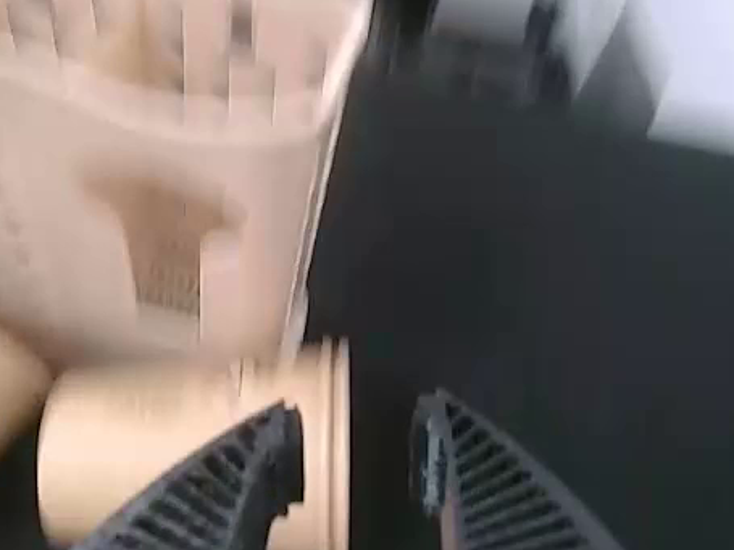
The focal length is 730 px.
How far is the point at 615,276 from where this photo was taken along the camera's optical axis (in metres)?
0.356

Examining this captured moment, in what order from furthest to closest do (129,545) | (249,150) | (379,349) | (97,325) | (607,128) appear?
(607,128) → (379,349) → (97,325) → (249,150) → (129,545)

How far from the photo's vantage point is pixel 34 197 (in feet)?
0.692

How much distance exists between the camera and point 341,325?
0.313 meters

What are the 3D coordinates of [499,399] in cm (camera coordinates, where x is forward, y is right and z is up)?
(30.6, 5.5, -5.2)

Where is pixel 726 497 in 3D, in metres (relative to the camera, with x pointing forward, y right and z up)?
(0.297, 0.145, -0.090)

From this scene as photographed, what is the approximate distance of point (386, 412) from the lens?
0.961 ft

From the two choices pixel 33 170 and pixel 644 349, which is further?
pixel 644 349

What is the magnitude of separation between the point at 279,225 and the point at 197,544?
0.128 m

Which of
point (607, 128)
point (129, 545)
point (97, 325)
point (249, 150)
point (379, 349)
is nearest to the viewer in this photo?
point (129, 545)

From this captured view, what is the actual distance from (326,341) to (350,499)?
0.223 feet

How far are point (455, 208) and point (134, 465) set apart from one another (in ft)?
0.669

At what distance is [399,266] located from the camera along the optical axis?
337 mm

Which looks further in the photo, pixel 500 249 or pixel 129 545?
pixel 500 249

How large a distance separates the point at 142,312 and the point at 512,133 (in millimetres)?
236

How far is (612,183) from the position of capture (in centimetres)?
39.4

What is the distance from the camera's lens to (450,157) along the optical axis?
1.266ft

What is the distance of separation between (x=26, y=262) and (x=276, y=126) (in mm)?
111

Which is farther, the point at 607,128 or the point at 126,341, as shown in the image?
the point at 607,128

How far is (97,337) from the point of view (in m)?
0.271

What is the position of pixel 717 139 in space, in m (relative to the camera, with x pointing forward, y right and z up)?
(0.428, 0.201, 0.078)

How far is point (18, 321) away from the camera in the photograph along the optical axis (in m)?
0.269

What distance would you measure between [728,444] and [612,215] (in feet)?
0.413
